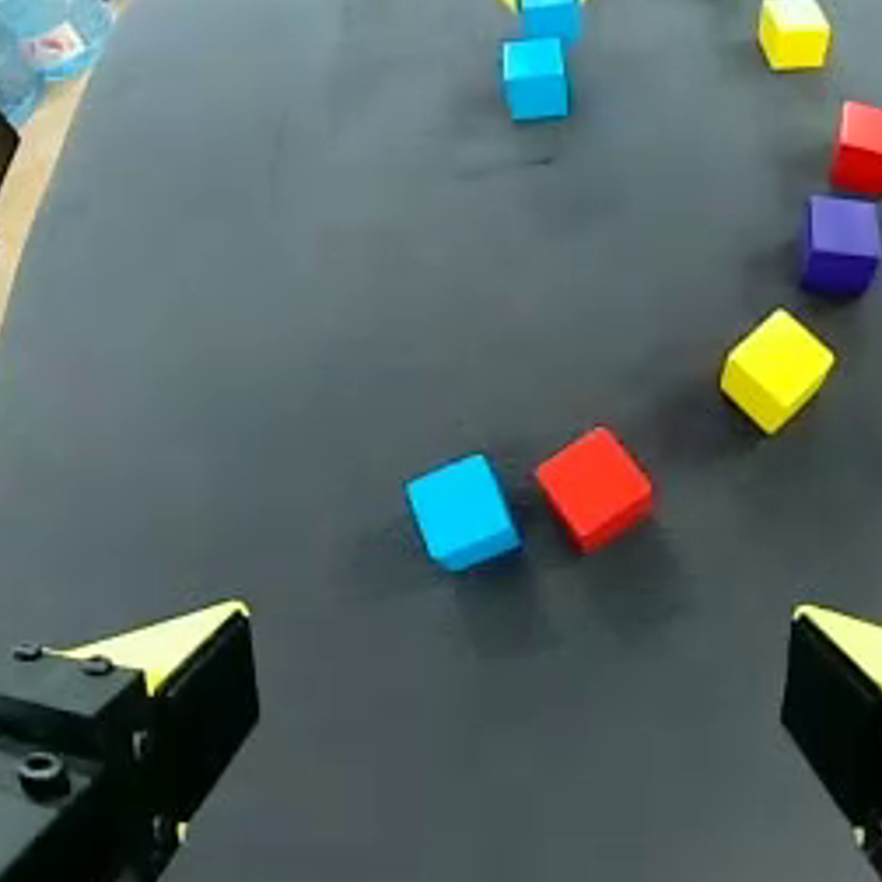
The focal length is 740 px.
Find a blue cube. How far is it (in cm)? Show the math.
Position in the image: (463, 516)
Endpoints: (442, 466), (480, 560)
Apparent size = √((480 − 442)² + (560 − 466)²) = 101 px
True size ≈ 3.6 cm
Depth = focal length × true size / apparent size = 740 × 3.6 / 101 = 26.4 cm
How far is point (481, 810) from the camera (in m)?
0.228
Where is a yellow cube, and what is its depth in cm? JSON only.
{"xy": [775, 369], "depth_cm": 26.1}
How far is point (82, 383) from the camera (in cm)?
33.9
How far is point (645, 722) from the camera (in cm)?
23.6
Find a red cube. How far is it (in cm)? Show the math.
Position in the image: (596, 488)
Endpoints: (568, 445), (624, 529)
Apparent size = √((624 − 568)² + (529 − 445)²) = 101 px
True size ≈ 3.6 cm
Depth = focal length × true size / apparent size = 740 × 3.6 / 101 = 26.4 cm
